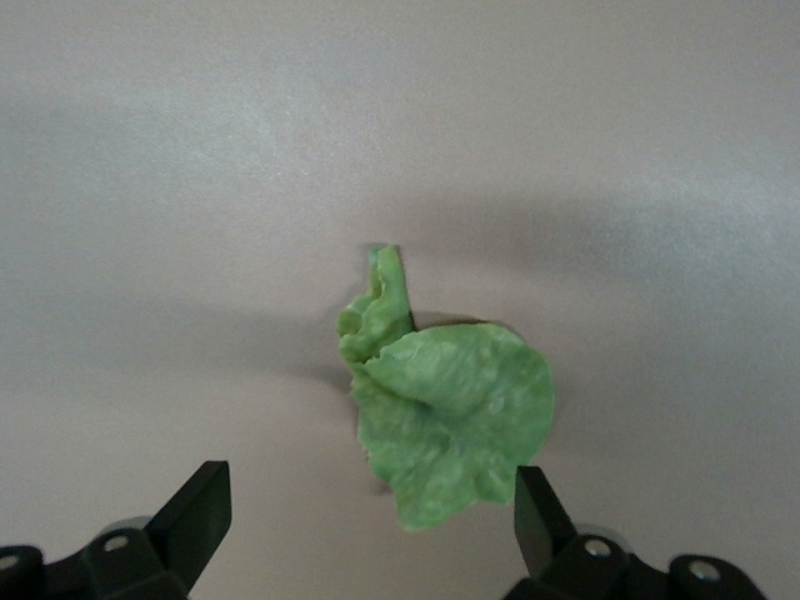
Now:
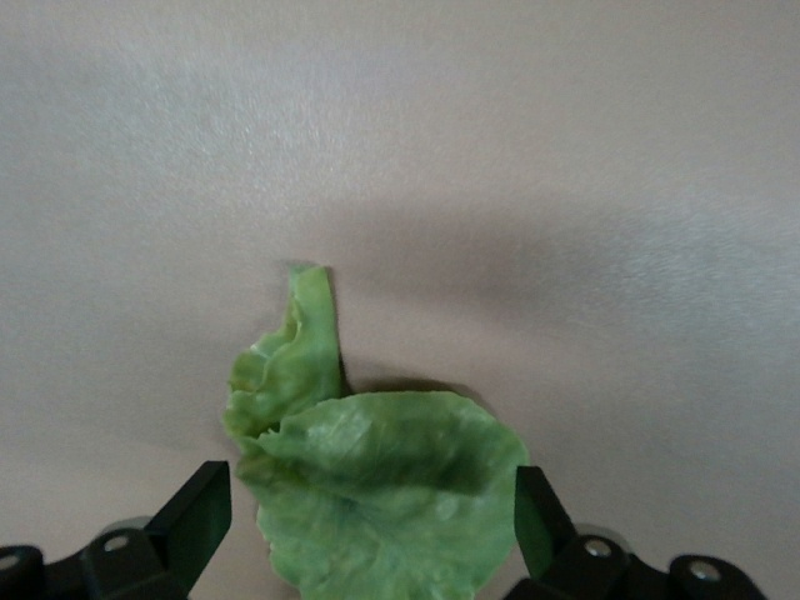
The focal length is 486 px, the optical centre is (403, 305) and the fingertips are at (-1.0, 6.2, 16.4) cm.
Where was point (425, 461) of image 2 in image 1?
[478, 373]
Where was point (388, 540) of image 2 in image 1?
[456, 433]
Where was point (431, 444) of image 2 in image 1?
[482, 361]
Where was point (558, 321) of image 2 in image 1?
[563, 268]
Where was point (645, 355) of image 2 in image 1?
[628, 286]
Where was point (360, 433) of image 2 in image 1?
[432, 355]
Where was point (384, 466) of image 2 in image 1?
[450, 378]
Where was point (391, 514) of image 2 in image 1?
[457, 412]
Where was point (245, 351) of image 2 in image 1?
[344, 310]
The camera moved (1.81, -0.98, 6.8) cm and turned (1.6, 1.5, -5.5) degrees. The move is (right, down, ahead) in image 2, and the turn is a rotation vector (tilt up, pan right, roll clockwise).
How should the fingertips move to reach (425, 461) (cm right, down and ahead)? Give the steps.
In image 1: (478, 373)
Lens distortion: small
Corrected for the turn = (478, 373) rotated by (-1.6, -1.5, 5.5) degrees = (458, 393)
Parallax in y = 393 - 461 = -68 px
Pixels from centre = 393 - 305 = 88 px
Depth = (focal length × move down - pixels from centre × move ahead) / parallax = (486 × (-0.98) - 88 × 6.8) / (-68) = (-476.28 - 598.4) / (-68) = -1074.68 / (-68) = 15.8 cm
Right of the camera = (x - centre x) × depth / focal length = (425 - 403) × 15.8 / 486 = 0.7 cm
Down from the camera = (y - centre y) × depth / focal length = (461 - 305) × 15.8 / 486 = 5.1 cm
From the fingertips = (right, down, depth) - fingertips = (0.7, 5.1, 15.8) - (-1.0, 6.2, 16.4) = (1.7, -1.1, -0.6) cm
Between the fingers? maybe
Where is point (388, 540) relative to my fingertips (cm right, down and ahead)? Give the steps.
In image 1: (456, 433)
Lens distortion: small
Corrected for the turn = (456, 433) rotated by (-1.6, -1.5, 5.5) degrees = (430, 451)
Parallax in y = 451 - 540 = -89 px
Pixels from centre = 451 - 305 = 146 px
Depth = (focal length × move down - pixels from centre × move ahead) / parallax = (486 × (-0.98) - 146 × 6.8) / (-89) = (-476.28 - 992.8) / (-89) = -1469.08 / (-89) = 16.5 cm
Right of the camera = (x - centre x) × depth / focal length = (388 - 403) × 16.5 / 486 = -0.5 cm
Down from the camera = (y - centre y) × depth / focal length = (540 - 305) × 16.5 / 486 = 8.0 cm
From the fingertips = (right, down, depth) - fingertips = (-0.5, 8.0, 16.5) - (-1.0, 6.2, 16.4) = (0.5, 1.8, 0.1) cm
Between the fingers? no
